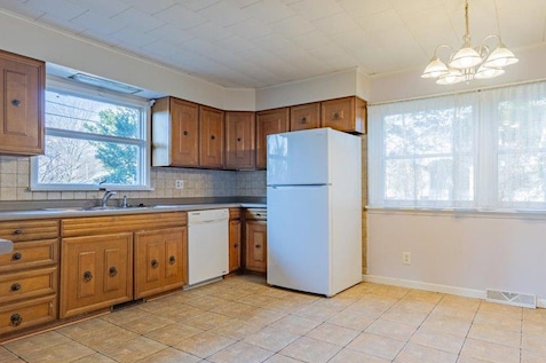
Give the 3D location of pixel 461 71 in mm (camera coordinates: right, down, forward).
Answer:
(1349, -784, 2568)

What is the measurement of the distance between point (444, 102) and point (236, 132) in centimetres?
241

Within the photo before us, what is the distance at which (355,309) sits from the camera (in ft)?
10.3

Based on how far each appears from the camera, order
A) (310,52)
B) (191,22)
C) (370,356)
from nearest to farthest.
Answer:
(370,356)
(191,22)
(310,52)

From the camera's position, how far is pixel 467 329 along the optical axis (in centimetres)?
270

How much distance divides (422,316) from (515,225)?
1248 millimetres

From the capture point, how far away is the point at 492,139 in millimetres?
3373

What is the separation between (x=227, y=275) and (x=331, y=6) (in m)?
3.07

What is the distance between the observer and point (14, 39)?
274 centimetres

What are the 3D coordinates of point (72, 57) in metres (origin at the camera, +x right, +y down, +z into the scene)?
(-1.66, -1.02, 3.06)

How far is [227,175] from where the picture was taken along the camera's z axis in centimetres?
500

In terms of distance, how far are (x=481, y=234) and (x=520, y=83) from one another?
142 cm

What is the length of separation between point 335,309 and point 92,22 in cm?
305

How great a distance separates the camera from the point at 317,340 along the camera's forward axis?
8.30 feet

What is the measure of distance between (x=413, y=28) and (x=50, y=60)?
289 cm

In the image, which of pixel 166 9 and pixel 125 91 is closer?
pixel 166 9

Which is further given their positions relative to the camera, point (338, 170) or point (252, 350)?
point (338, 170)

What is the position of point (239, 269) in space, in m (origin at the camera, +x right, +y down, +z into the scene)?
(-0.40, 1.08, 4.50)

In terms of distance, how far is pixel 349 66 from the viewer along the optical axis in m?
3.79

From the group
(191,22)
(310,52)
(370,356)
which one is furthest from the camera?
(310,52)

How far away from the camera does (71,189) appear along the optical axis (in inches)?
131

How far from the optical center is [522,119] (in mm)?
3227
